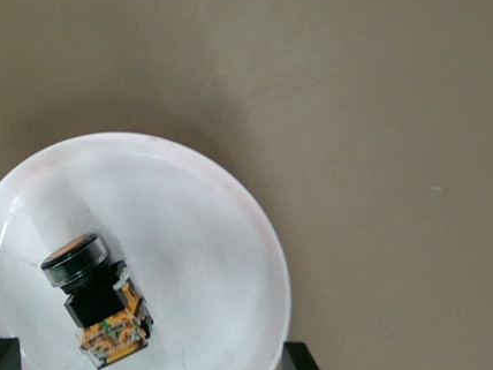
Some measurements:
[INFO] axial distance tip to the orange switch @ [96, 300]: 6 cm
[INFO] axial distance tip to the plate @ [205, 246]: 8 cm
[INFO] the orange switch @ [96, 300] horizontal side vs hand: Left
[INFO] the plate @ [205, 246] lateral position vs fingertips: Right by 2 cm
